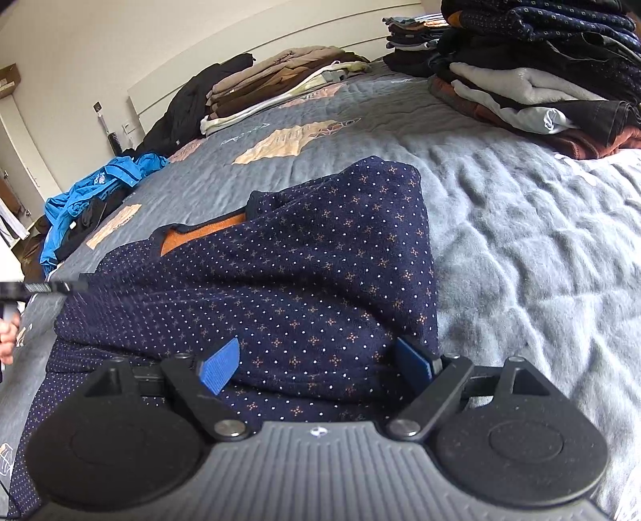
[request] What's the 3D distance point (x=285, y=125) to the sweater at (x=321, y=281)?
[reply] About 617 millimetres.
[request] How far is point (x=113, y=244) away from point (x=492, y=231)?
[reply] Roughly 630 millimetres in a straight line.
[request] What's the camera depth reading for the sweater at (x=321, y=281)?
[reply] Close to 175 millimetres.
[request] Estimate how far point (x=129, y=99) lies from point (x=206, y=184) in the physical scene.
[reply] approx 1518 millimetres
[request] Compute the depth of point (x=129, y=99) in camera coordinates.
[reply] Depth: 1331 millimetres.
